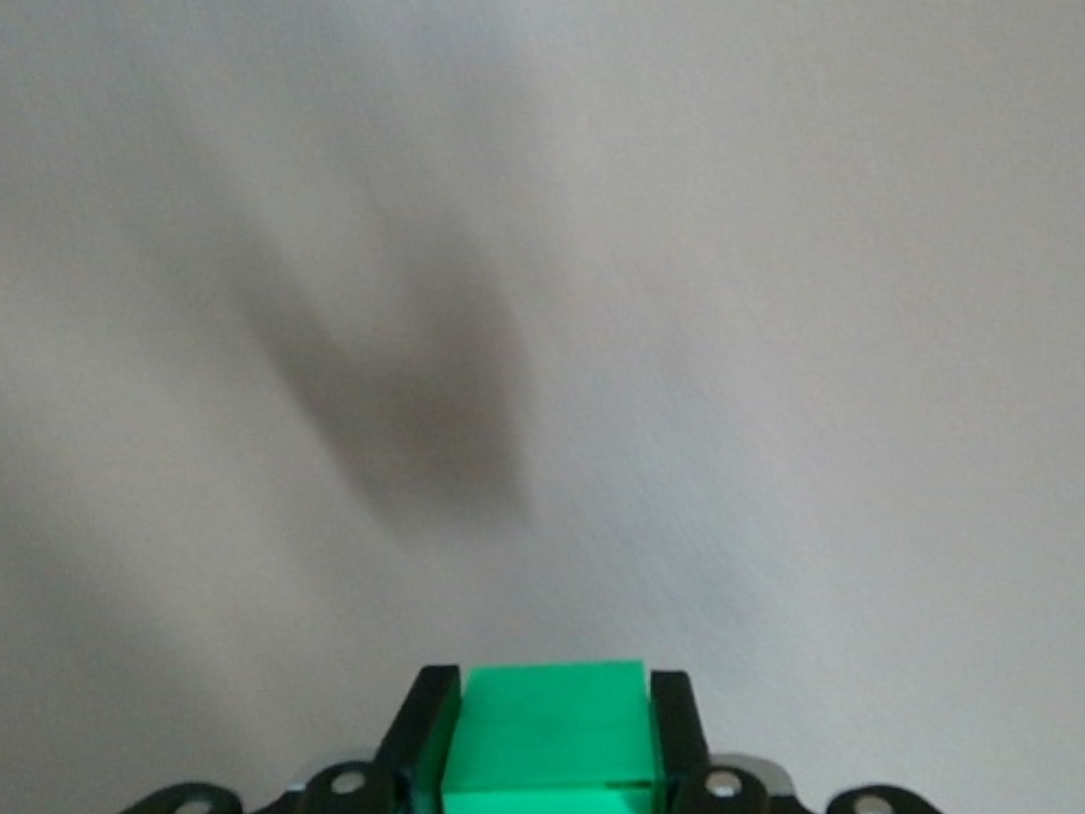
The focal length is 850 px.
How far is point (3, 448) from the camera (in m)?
0.193
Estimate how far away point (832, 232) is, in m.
0.199
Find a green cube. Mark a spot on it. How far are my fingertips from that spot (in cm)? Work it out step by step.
Where the fingertips would meet: at (555, 752), depth ≈ 16.4 cm
Green cube: at (551, 762), depth ≈ 12.5 cm
Ahead = object depth − fingertip depth = 12.5 − 16.4 = -3.9 cm
Right of the fingertips ≈ 0.2 cm
Down from the fingertips ≈ -1.3 cm
Total distance = √(ahead² + right² + down²) = √((-3.9)² + 0.2² + (-1.3)²) = 4.1 cm
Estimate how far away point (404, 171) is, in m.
0.181
